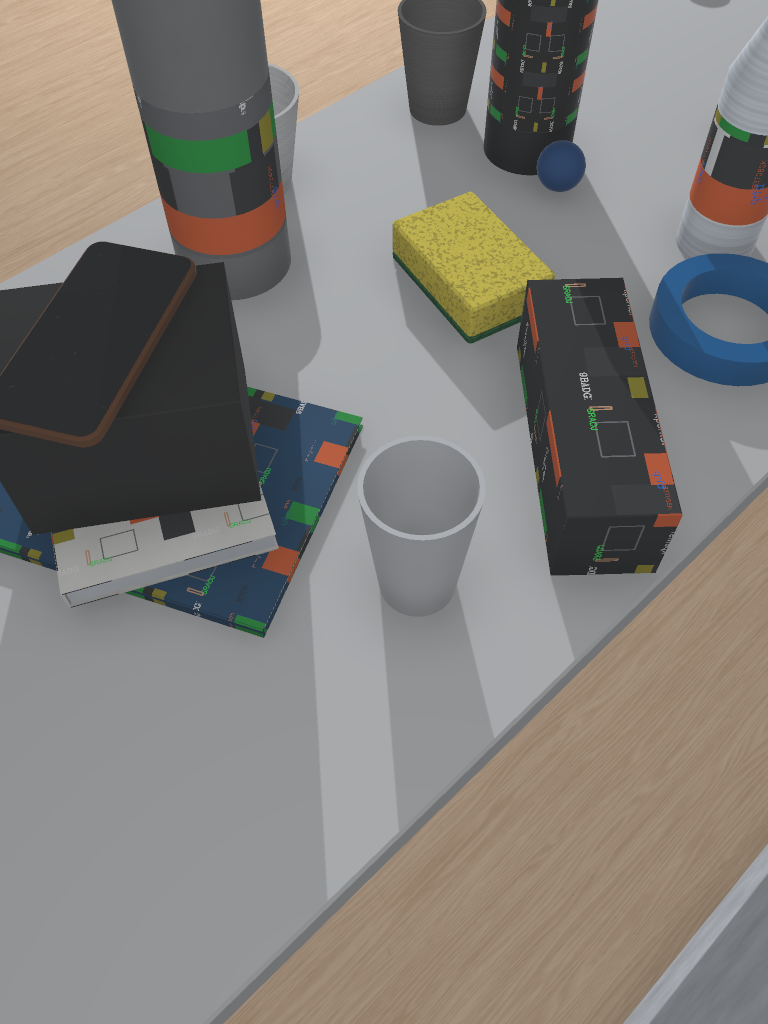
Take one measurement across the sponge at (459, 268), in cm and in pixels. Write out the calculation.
True size ≈ 7.9 cm
Opposite edges: (428, 296), (507, 227)
Size in the image = √((507 − 428)² + (296 − 227)²) = 105 px
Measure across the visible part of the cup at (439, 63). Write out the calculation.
True size ≈ 6.0 cm
Opposite edges: (404, 63), (475, 63)
Size in the image = 475 − 404 = 71 px
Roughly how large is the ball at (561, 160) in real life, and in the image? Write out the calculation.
True size ≈ 3.9 cm
Opposite edges: (561, 140), (561, 191)
Size in the image = 191 − 140 = 51 px
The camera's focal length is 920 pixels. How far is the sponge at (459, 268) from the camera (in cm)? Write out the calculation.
Distance from the camera = focal length × true size ÷ size in the image = 920 × 7.9 ÷ 105 = 69.2 cm
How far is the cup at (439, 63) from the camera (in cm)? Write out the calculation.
Distance from the camera = focal length × true size ÷ size in the image = 920 × 6.0 ÷ 71 = 77.7 cm
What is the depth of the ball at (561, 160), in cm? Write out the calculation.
Distance from the camera = focal length × true size ÷ size in the image = 920 × 3.9 ÷ 51 = 70.4 cm
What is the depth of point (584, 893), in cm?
108.1
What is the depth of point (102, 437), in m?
0.47
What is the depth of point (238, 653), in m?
0.53
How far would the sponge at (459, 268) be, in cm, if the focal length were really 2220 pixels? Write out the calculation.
Distance from the camera = focal length × true size ÷ size in the image = 2220 × 7.9 ÷ 105 = 167.0 cm
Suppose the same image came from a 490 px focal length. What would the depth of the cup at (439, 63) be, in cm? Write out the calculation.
Distance from the camera = focal length × true size ÷ size in the image = 490 × 6.0 ÷ 71 = 41.4 cm
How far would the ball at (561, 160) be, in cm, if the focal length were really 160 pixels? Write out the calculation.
Distance from the camera = focal length × true size ÷ size in the image = 160 × 3.9 ÷ 51 = 12.2 cm
